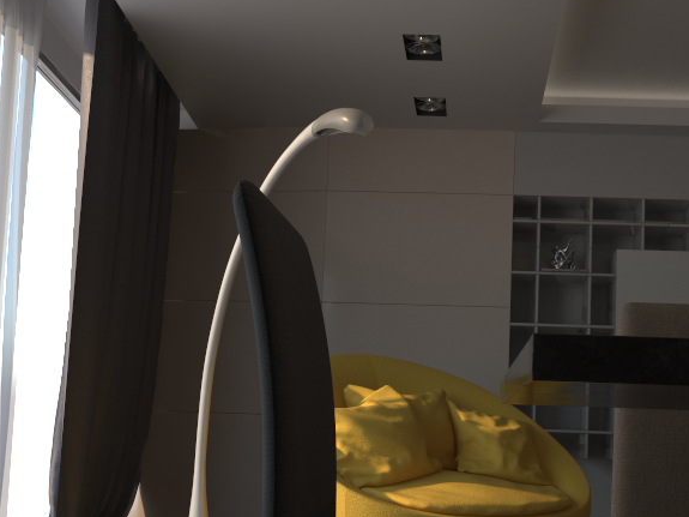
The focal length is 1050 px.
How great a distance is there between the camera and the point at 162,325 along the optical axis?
679 centimetres

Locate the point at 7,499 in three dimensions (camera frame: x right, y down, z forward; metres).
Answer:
(-1.60, 1.15, 5.15)

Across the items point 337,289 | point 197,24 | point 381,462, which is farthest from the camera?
point 337,289

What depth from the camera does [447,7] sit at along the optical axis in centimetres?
469

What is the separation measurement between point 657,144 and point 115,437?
11.9 feet

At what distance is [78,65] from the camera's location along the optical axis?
6258 mm

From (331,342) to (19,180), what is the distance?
214cm

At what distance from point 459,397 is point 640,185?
208cm

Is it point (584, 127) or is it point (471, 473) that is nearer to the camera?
point (471, 473)

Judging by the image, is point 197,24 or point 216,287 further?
point 216,287

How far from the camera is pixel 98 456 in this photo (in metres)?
5.54

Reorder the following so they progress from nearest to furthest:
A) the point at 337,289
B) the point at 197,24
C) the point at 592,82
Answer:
the point at 197,24, the point at 592,82, the point at 337,289

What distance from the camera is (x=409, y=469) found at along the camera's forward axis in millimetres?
4303

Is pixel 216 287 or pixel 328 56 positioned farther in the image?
pixel 216 287

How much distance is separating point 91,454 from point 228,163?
2150 mm

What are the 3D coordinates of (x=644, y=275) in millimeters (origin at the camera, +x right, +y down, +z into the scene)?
(1827, 99, 6299)

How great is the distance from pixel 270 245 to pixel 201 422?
11.5 feet

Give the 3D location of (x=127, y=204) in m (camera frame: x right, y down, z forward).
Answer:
(-1.13, -0.28, 5.71)

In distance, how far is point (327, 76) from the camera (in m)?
5.73

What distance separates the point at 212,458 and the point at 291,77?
2.40 meters

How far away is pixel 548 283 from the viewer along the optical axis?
22.1ft

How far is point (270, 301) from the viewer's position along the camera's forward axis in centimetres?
123

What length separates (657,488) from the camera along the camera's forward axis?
2147mm
